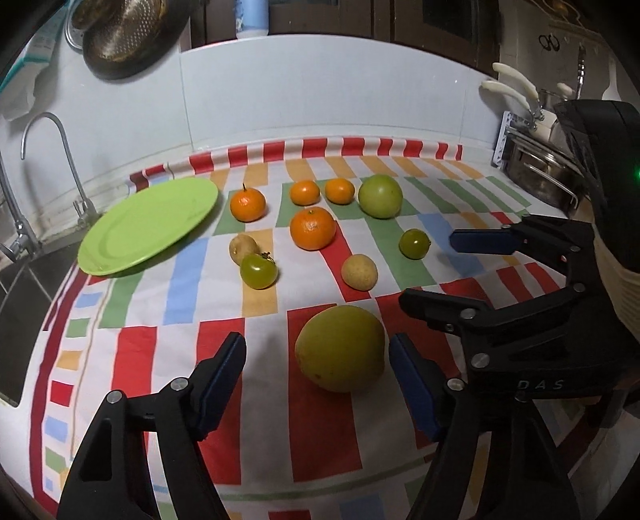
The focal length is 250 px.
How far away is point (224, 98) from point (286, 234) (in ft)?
1.005

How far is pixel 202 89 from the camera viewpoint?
30.5 cm

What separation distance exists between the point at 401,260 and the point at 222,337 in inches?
6.54

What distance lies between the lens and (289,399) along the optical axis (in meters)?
0.131

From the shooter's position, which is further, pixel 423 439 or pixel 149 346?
pixel 149 346

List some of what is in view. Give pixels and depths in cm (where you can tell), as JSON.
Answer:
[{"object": "colander", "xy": [119, 36]}, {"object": "large yellow-green fruit", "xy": [340, 348], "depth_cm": 11.1}, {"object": "white tiled wall", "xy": [320, 92], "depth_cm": 35.8}, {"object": "large green fruit", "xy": [380, 196], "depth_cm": 24.4}, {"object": "empty green plate", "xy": [147, 225], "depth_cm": 26.7}, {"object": "checked cloth", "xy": [180, 280], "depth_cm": 20.1}]

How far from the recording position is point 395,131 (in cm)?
43.0

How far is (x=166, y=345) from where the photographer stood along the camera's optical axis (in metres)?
0.153

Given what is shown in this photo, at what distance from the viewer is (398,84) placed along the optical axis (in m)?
0.359

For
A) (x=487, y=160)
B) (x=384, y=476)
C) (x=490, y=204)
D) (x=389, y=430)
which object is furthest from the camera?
(x=487, y=160)

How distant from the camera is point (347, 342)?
0.112 m

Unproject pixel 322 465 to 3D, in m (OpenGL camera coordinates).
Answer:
(0.003, -0.104, -0.102)

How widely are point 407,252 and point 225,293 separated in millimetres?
162

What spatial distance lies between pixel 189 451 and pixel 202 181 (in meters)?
0.360

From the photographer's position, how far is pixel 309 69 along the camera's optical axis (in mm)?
323

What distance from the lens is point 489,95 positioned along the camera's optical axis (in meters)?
0.372

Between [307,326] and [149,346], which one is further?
[149,346]

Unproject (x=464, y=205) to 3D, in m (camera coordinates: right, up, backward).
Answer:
(0.218, 0.099, -0.307)
